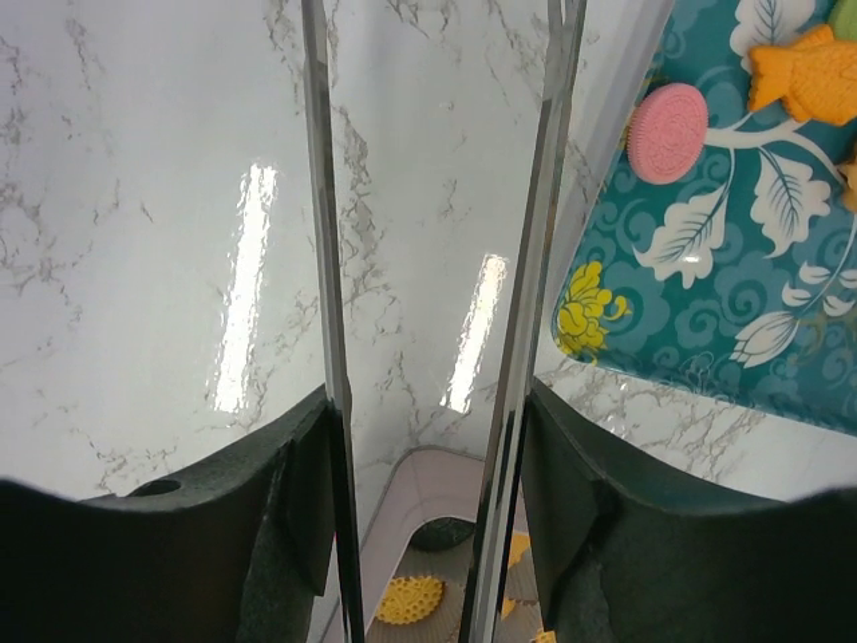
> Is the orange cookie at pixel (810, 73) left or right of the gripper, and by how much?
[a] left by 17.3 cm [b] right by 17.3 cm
b
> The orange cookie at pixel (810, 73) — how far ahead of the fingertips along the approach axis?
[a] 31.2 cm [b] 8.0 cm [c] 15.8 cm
c
